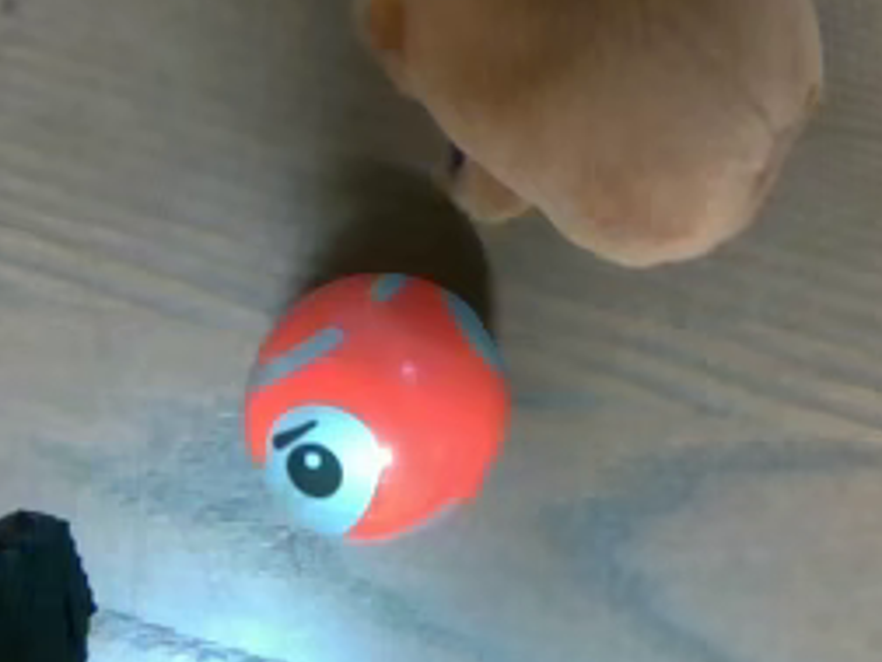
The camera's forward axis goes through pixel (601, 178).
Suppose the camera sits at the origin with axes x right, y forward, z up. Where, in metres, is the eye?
(-0.056, 0.231, -0.056)
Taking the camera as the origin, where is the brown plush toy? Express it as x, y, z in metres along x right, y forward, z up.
(-0.004, 0.230, 0.033)
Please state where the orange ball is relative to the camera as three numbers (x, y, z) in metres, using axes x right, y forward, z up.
(-0.046, 0.232, -0.045)
